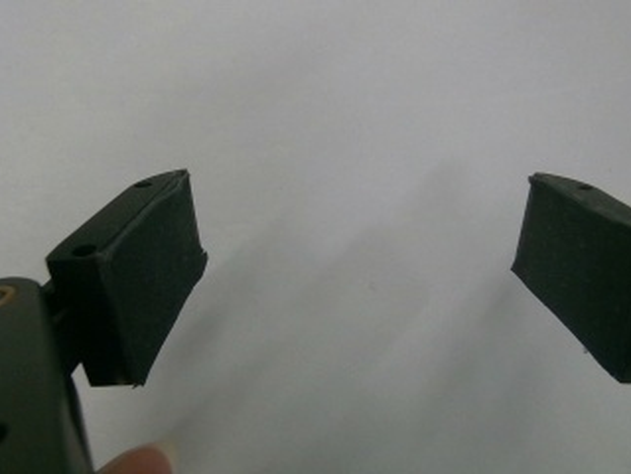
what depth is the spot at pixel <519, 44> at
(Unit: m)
0.158 meters
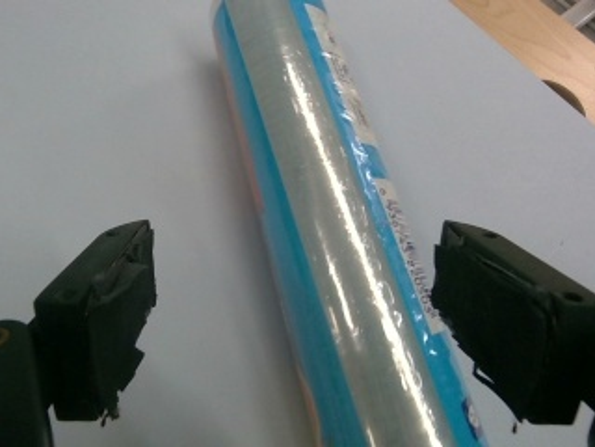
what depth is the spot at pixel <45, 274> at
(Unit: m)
0.176 meters
